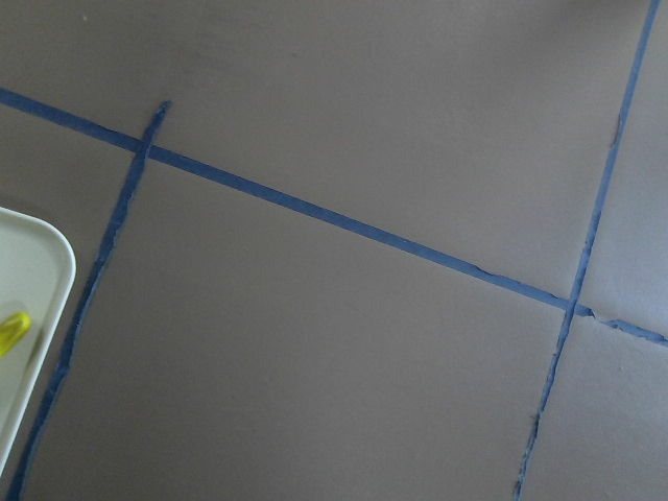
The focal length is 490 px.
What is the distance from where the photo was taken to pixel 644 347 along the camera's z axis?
0.489m

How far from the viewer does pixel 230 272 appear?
0.366 metres

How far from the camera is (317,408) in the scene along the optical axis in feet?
1.273

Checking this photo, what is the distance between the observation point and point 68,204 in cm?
33.3

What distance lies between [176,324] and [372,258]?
6.30 inches

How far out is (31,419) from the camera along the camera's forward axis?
32.8 cm

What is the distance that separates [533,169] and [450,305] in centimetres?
14.9

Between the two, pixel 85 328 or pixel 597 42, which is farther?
pixel 597 42

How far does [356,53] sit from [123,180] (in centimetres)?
20.6

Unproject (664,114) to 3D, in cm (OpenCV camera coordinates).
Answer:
(33.7, -14.2, 49.4)

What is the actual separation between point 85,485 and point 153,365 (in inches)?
3.67

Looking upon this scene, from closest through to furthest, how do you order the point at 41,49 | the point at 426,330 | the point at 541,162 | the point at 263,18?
1. the point at 41,49
2. the point at 263,18
3. the point at 426,330
4. the point at 541,162

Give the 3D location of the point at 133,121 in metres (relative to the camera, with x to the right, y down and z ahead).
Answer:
(-0.143, -0.093, 0.344)

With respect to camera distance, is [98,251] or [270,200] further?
[270,200]

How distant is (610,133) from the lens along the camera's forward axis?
47.2cm

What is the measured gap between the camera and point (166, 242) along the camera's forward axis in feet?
1.155

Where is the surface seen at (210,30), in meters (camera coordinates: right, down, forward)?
(-0.092, -0.165, 0.360)

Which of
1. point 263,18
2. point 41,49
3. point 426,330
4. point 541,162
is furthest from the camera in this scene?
point 541,162

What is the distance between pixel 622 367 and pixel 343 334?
11.66 inches

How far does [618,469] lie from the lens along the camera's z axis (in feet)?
1.580

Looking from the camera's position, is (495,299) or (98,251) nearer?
(98,251)

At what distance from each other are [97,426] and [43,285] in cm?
10.5

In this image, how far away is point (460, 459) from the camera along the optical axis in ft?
1.401
